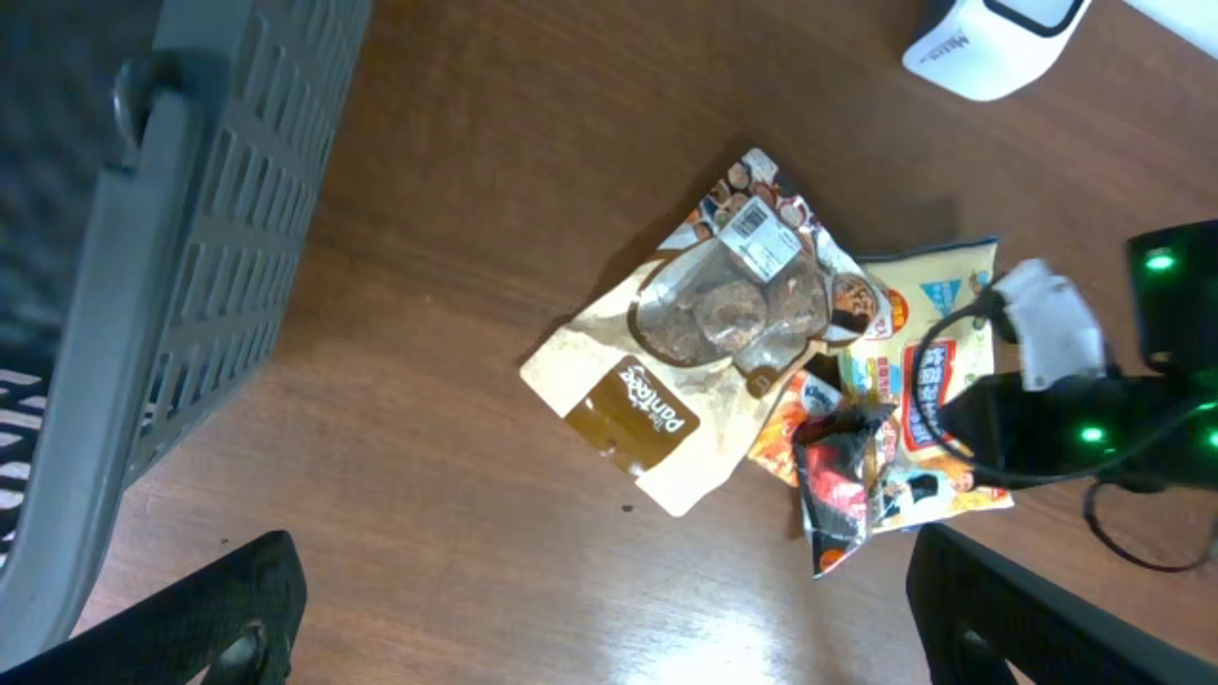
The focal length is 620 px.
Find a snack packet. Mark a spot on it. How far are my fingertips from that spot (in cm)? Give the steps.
Where the fingertips would meet: pixel (606, 562), depth ≈ 9.5 cm
Snack packet: pixel (661, 371), depth ≈ 41.9 cm
Forward = object depth − fingertip depth = 41.9 − 9.5 = 32.4 cm
Right of the fingertips ≈ 3.4 cm
Down from the fingertips ≈ -1.5 cm
Straight-line distance = √(forward² + right² + down²) = √(32.4² + 3.4² + (-1.5)²) = 32.6 cm
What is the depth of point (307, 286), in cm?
39.6
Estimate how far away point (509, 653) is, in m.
0.445
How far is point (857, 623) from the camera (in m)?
0.503
